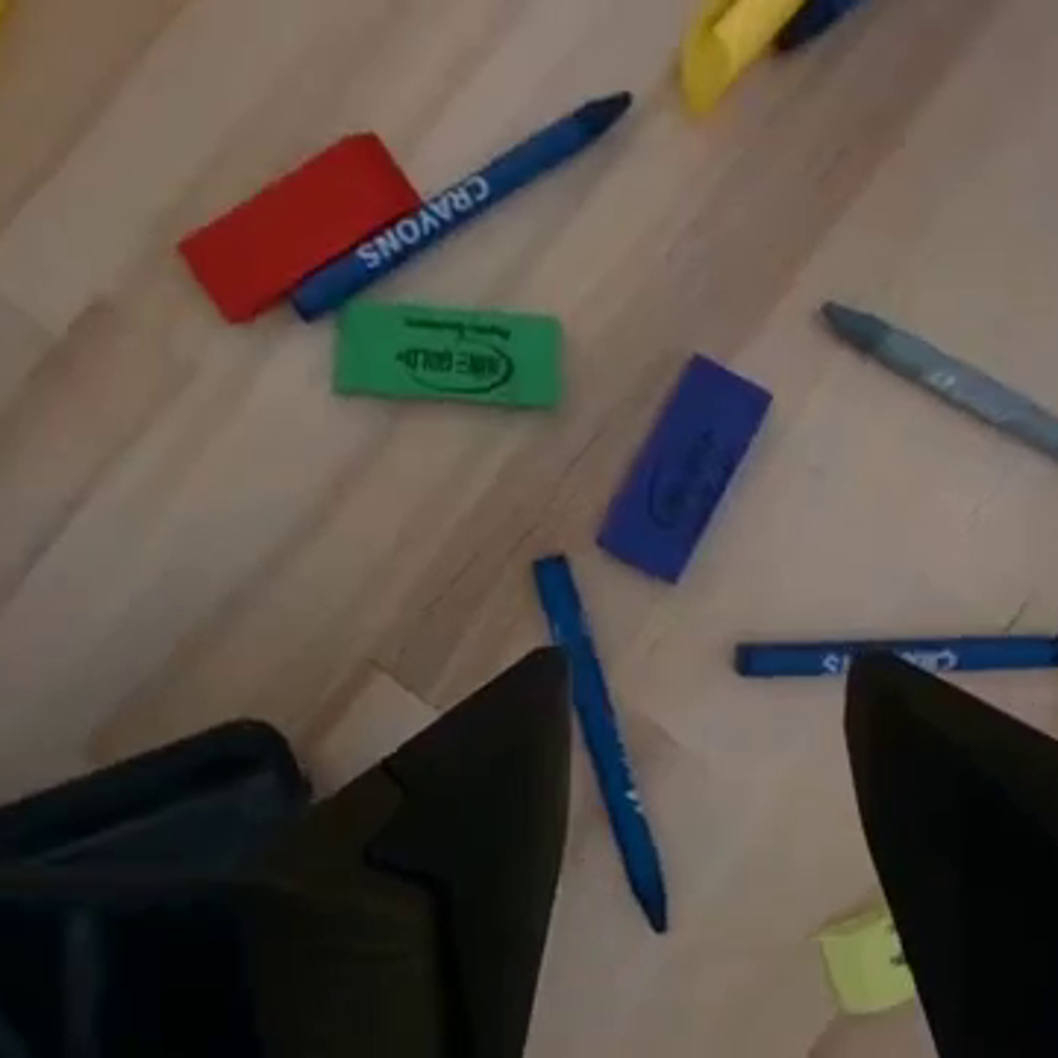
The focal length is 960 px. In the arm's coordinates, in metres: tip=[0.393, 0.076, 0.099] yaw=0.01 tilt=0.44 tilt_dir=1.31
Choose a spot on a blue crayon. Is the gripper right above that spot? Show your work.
Blue crayon: pixel (606, 745)
Spot straight below the gripper: (624, 657)
Error right in the image ≈ -0.004 m
Error up in the image ≈ -0.019 m
Image right, in the arm's axes = (cos(yaw), sin(yaw)) = (cos(0.01), sin(0.01)) = (1.000, 0.010)
Image up, in the arm's axes = (-sin(yaw), cos(yaw)) = (-0.010, 1.000)
Move = error right × image right + error up × image up = -0.004 × (1.000, 0.010) + (-0.019) × (-0.010, 1.000) = (-0.004, -0.019) m
Goal = tip + move = (0.393, 0.076) + (-0.004, -0.019) = (0.389, 0.057) m
Length of the move = √((-0.004)² + (-0.019)²) = 0.019 m
Lined up (within 0.02 m)? 0.019 < 0.02, so yes
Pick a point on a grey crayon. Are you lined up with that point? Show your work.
Grey crayon: pixel (983, 398)
Spot straight below the gripper: (624, 657)
Error right in the image ≈ 0.085 m
Error up in the image ≈ 0.061 m
Image right, in the arm's axes = (cos(yaw), sin(yaw)) = (cos(0.01), sin(0.01)) = (1.000, 0.010)
Image up, in the arm's axes = (-sin(yaw), cos(yaw)) = (-0.010, 1.000)
Move = error right × image right + error up × image up = 0.085 × (1.000, 0.010) + 0.061 × (-0.010, 1.000) = (0.084, 0.062) m
Goal = tip + move = (0.393, 0.076) + (0.084, 0.062) = (0.477, 0.138) m
Length of the move = √(0.084² + 0.062²) = 0.104 m
Lined up (within 0.02 m)? 0.104 ≥ 0.02, so no
